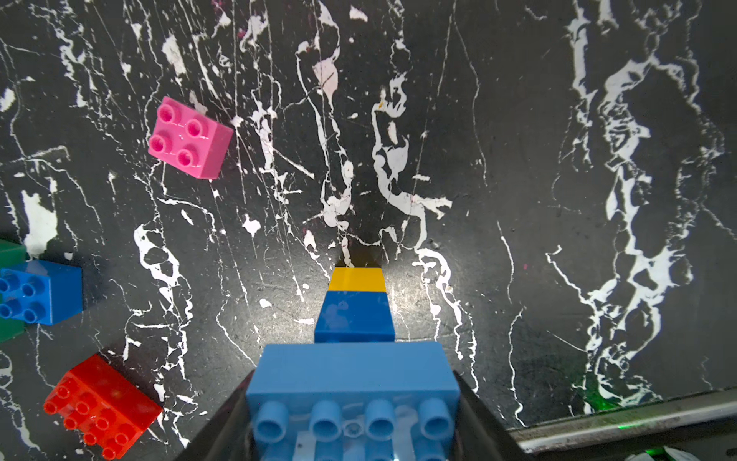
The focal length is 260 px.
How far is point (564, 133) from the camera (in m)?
0.157
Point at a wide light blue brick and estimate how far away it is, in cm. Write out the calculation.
Pixel: (346, 400)
Edge pixels: (248, 402), (457, 401)
Size in the image = sqrt((457 - 248)^2 + (402 - 401)^2) = 209 px
Physical size ≈ 5.8 cm
Distance = focal length * physical size / size in the image = 260 * 5.8 / 209 = 7.2 cm
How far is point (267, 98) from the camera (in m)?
0.159
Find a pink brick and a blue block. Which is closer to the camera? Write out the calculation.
Pink brick: pixel (190, 141), depth ≈ 14.6 cm
Blue block: pixel (354, 319), depth ≈ 11.1 cm
Compare the depths: 11.1 < 14.6
Answer: blue block
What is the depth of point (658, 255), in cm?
16.8
